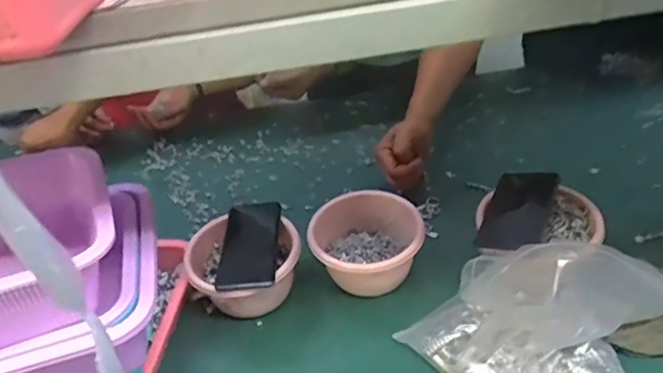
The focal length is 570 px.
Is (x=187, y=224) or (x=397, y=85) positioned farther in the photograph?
(x=397, y=85)

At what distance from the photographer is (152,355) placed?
63.0 centimetres

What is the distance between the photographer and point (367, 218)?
78.5 centimetres

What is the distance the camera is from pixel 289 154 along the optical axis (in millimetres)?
1013

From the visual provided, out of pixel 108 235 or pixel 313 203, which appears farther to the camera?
pixel 313 203

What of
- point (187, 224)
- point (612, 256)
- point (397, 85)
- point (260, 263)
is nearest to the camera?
point (612, 256)

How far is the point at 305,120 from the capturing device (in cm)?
117.6

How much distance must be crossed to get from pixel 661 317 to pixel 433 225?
1.024ft

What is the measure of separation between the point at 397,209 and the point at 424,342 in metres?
0.185

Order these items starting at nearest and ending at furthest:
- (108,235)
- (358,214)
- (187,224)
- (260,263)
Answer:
(108,235), (260,263), (358,214), (187,224)

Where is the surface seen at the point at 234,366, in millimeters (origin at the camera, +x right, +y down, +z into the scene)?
(-119, 220, 695)

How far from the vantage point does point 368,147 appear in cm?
98.0

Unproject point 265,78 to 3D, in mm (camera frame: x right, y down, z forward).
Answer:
(-116, -191, 1004)

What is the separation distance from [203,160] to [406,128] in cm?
40.5

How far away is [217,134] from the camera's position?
1.109 meters

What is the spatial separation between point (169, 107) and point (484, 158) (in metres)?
0.606

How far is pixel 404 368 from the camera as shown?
65.8 cm

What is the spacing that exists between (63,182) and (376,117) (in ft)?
2.069

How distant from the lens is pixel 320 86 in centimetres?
111.5

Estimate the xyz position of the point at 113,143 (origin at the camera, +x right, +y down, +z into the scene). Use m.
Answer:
(-0.417, -0.083, 1.083)

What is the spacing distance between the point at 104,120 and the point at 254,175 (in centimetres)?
32.3

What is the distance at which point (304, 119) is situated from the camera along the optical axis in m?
1.175
